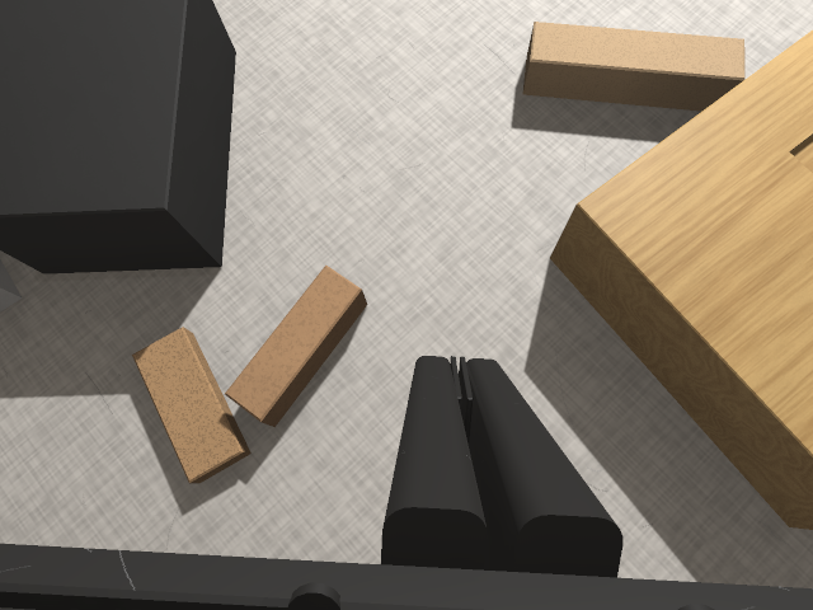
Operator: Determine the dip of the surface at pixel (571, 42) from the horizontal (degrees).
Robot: 0 degrees
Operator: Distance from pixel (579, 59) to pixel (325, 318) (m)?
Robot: 0.16m
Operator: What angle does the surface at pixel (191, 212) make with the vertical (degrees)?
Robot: 0 degrees
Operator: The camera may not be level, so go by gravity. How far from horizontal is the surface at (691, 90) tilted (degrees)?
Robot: 90 degrees
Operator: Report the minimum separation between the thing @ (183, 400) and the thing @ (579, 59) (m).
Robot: 0.18m
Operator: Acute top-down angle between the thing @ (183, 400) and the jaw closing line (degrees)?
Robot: 57 degrees
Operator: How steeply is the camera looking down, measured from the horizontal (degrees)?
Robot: 73 degrees
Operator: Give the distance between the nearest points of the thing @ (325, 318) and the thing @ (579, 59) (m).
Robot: 0.12m
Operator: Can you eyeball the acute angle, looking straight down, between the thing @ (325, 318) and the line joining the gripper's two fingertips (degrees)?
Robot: 57 degrees
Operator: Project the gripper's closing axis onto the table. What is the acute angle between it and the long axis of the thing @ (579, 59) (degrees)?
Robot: 5 degrees
